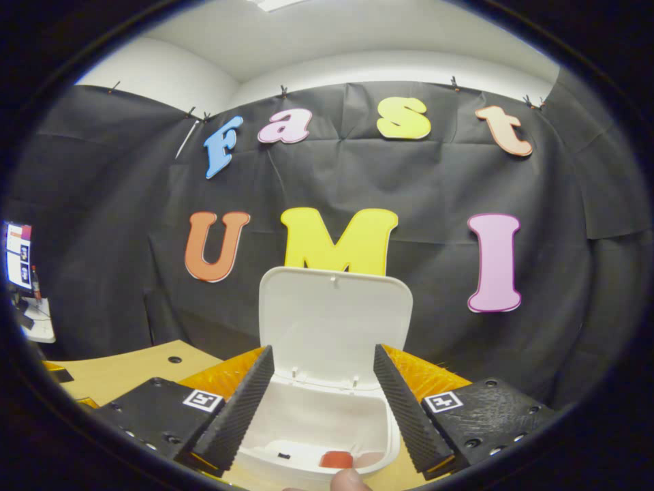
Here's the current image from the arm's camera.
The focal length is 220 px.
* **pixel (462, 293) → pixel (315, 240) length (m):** 0.455
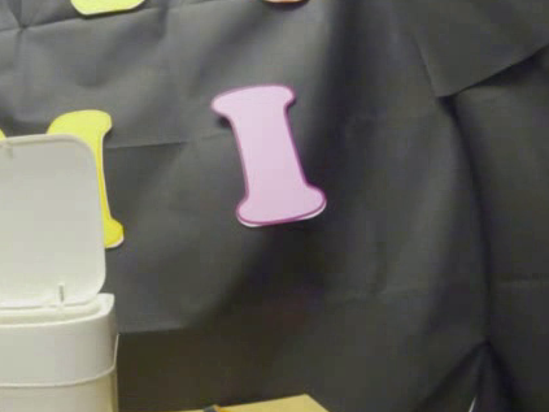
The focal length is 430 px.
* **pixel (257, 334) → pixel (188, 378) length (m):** 0.154
